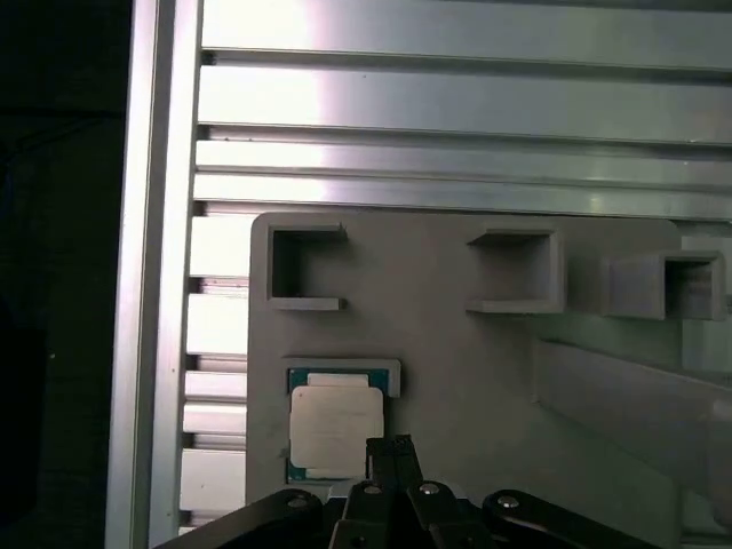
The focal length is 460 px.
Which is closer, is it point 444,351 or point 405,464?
point 405,464

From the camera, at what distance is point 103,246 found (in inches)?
42.49

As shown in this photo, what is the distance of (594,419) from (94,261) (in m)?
1.171

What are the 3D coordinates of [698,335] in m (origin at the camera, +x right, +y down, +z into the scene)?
(0.174, 0.029, 0.233)

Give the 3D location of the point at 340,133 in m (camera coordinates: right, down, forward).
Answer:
(-0.012, -0.076, 0.237)

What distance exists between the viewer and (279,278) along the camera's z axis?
0.199 m

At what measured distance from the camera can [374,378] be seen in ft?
0.704

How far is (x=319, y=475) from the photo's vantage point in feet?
0.700

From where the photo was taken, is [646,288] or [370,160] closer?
[646,288]

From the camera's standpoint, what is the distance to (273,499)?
0.107m

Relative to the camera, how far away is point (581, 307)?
227 mm

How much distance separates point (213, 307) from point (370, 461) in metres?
0.131

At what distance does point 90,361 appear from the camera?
1068 mm

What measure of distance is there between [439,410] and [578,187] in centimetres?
13.6

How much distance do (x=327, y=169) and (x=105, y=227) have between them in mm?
1037

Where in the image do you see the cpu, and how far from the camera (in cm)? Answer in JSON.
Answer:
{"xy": [331, 424], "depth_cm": 21.1}

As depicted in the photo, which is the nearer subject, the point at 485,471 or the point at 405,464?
the point at 405,464

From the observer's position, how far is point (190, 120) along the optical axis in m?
0.236
